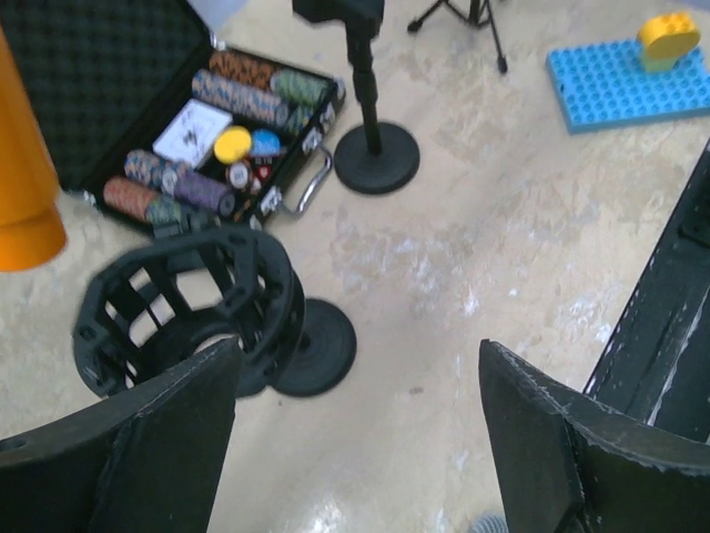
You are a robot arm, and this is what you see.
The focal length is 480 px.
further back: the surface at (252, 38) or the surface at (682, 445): the surface at (252, 38)
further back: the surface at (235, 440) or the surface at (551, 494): the surface at (235, 440)
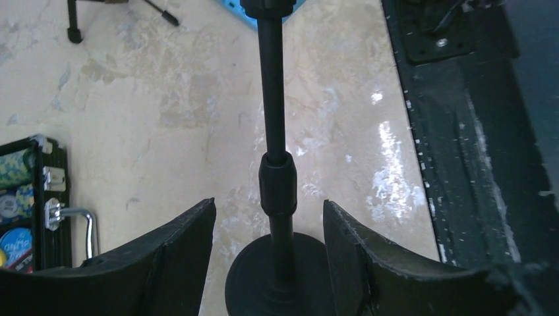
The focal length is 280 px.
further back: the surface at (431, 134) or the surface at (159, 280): the surface at (431, 134)
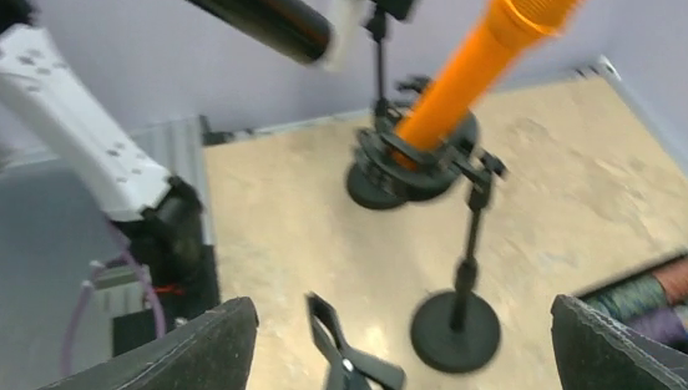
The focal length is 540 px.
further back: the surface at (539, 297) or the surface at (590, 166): the surface at (590, 166)
